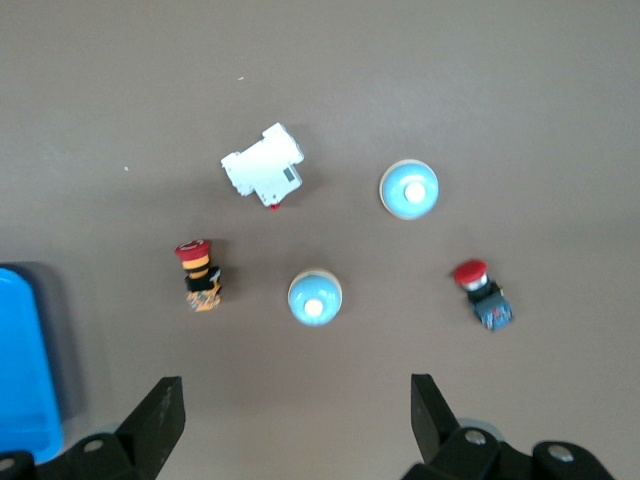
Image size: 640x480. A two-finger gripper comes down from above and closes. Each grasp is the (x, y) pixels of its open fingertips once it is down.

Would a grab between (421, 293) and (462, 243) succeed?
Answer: No

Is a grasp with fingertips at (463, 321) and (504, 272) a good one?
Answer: Yes

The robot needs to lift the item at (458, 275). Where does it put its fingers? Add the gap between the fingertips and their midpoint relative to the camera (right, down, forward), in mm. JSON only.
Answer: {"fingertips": [[459, 305], [504, 279]], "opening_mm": 59, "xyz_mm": [187, 60, 452]}

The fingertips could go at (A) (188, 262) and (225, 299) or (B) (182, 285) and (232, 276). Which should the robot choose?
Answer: B

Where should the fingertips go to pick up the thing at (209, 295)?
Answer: [[181, 276], [228, 268]]

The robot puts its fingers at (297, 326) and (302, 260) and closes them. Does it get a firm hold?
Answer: Yes

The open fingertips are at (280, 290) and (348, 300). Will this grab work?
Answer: Yes

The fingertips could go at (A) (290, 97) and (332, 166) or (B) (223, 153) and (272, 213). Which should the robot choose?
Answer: B

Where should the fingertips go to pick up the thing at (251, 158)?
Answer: [[272, 122], [278, 205]]

